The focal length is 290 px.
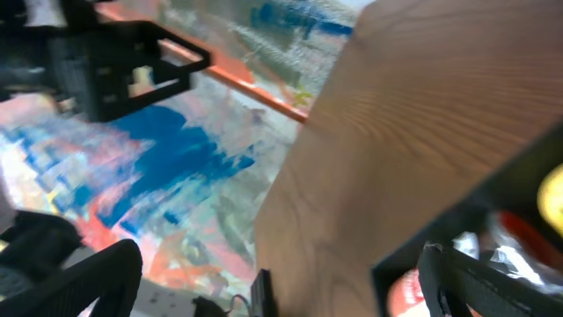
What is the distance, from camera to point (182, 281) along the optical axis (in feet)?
3.652

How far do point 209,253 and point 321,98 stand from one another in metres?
0.706

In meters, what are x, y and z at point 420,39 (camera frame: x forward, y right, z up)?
(0.473, 0.236, 0.197)

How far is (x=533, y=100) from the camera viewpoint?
25.2 centimetres

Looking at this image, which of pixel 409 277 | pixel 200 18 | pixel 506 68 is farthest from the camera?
pixel 200 18

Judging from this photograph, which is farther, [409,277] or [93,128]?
[93,128]

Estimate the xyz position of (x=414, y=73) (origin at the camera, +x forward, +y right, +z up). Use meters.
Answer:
(0.447, 0.214, 0.131)

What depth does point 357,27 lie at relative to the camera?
2.696ft

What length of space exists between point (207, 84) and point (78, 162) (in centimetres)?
50.7

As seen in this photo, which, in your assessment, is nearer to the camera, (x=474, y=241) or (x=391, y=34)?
(x=474, y=241)

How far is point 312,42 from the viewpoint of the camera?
899mm

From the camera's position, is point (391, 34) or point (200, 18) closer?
point (391, 34)

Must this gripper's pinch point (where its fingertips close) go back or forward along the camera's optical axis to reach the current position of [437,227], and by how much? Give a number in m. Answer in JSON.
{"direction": "forward", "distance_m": 0.104}

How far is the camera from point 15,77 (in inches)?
8.98

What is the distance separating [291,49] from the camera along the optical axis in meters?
0.903

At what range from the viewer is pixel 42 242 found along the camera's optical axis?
36.0 cm

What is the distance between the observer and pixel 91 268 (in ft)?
0.236

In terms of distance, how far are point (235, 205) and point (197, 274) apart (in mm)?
330

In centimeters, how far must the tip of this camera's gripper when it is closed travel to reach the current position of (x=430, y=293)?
4.9

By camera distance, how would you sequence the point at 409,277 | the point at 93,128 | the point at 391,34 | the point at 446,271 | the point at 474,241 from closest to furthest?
the point at 446,271 → the point at 474,241 → the point at 409,277 → the point at 391,34 → the point at 93,128

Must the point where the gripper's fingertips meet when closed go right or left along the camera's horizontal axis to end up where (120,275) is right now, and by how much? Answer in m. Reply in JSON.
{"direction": "left", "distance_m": 0.047}

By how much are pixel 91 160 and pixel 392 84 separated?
37.51 inches

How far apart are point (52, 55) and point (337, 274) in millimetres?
411

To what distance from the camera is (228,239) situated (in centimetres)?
107.5

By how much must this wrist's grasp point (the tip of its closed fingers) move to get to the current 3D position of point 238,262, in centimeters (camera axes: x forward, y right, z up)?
(101.3, -15.5, -37.6)

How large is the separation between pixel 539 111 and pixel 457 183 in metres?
0.091

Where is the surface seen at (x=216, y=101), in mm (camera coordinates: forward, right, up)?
(935, -203, 181)
